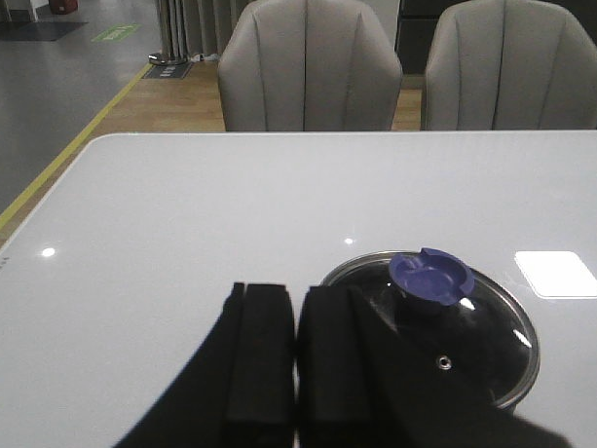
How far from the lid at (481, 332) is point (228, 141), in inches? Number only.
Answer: 23.8
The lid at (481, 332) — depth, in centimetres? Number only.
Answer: 36.1
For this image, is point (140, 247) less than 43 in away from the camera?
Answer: Yes.
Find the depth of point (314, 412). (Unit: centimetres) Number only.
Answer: 7.9
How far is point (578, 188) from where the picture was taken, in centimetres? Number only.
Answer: 72.4
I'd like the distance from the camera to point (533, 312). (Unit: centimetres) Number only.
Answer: 51.1
